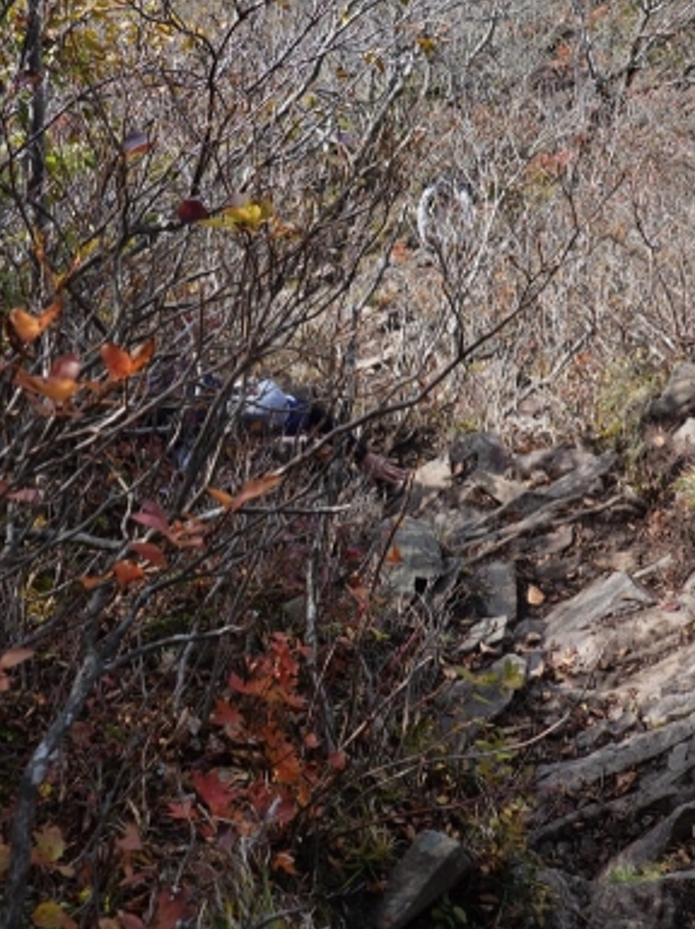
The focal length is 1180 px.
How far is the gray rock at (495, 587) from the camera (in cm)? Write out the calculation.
Opposite edges: (495, 561), (495, 619)
True size ≈ 27.3 cm
Size in pixels = 619 − 561 = 58 px
Depth = focal length × true size / size in pixels = 1180 × 27.3 / 58 = 555.4 cm
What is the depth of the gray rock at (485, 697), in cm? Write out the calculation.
Opposite edges: (443, 713), (528, 675)
True size ≈ 33.8 cm
Size in pixels = √((528 − 443)² + (713 − 675)²) = 93 px
Depth = focal length × true size / size in pixels = 1180 × 33.8 / 93 = 428.9 cm
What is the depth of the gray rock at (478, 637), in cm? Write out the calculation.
Opposite edges: (456, 651), (508, 617)
True size ≈ 27.6 cm
Size in pixels = √((508 − 456)² + (651 − 617)²) = 62 px
Depth = focal length × true size / size in pixels = 1180 × 27.6 / 62 = 525.3 cm
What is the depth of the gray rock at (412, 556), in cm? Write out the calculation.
Opposite edges: (409, 517), (409, 595)
True size ≈ 35.0 cm
Size in pixels = 595 − 517 = 78 px
Depth = focal length × true size / size in pixels = 1180 × 35.0 / 78 = 529.5 cm
